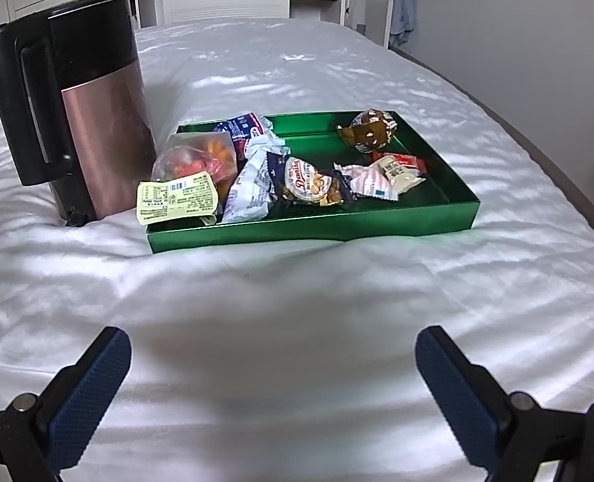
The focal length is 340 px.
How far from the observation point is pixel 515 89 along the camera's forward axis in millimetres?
1612

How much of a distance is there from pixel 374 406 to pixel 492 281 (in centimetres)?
15.1

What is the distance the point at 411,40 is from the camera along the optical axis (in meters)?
2.651

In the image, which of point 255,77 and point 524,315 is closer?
point 524,315

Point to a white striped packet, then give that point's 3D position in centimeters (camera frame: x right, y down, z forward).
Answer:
[385,181], at (8.9, -5.9, 32.8)

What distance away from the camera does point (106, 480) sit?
5.24 inches

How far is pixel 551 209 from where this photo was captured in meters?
0.355

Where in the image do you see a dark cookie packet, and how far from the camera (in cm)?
(311,186), 32.1 cm

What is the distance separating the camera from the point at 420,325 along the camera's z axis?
0.724 ft

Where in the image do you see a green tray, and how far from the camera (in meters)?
(316, 226), 0.278 meters

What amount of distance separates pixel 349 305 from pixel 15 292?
0.944 ft

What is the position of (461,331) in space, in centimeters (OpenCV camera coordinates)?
(11.8, 6.5, 21.7)

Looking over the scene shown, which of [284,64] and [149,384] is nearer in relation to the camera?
[149,384]

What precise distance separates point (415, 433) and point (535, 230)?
0.276 metres

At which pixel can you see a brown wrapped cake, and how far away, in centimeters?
(371, 131), 37.4 centimeters

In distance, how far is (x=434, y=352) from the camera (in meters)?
0.094

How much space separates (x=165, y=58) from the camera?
735mm

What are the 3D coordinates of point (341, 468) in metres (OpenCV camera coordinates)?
(0.026, 0.123, 0.153)

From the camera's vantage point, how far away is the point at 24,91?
181mm

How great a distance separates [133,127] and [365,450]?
0.347 m

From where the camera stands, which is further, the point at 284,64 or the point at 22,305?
the point at 284,64
